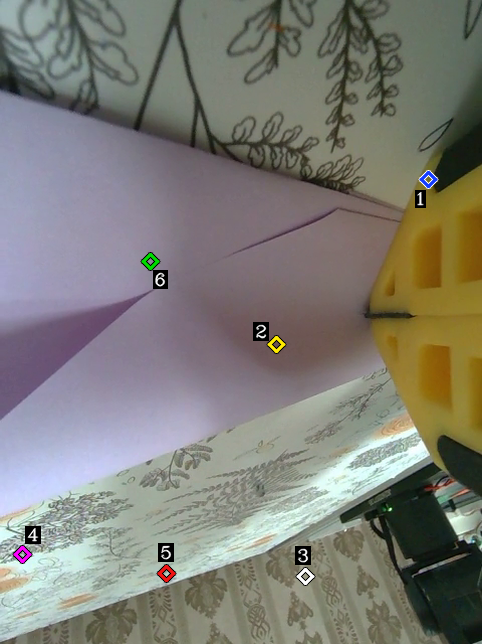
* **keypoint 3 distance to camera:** 668 millimetres
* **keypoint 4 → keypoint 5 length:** 290 millimetres
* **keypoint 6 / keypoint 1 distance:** 47 millimetres
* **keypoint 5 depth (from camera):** 418 millimetres
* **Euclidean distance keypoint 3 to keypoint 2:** 730 millimetres
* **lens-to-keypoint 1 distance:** 64 millimetres
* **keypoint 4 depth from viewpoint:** 180 millimetres
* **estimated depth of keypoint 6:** 59 millimetres
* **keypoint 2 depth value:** 92 millimetres
